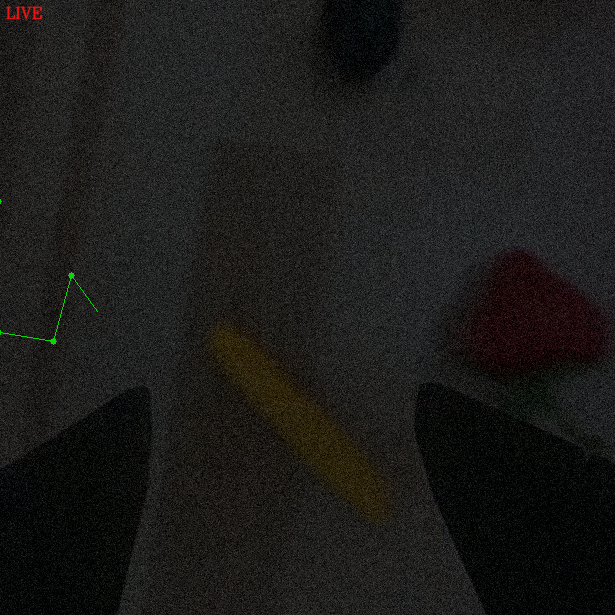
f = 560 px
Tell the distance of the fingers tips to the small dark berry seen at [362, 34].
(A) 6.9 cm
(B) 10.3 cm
B
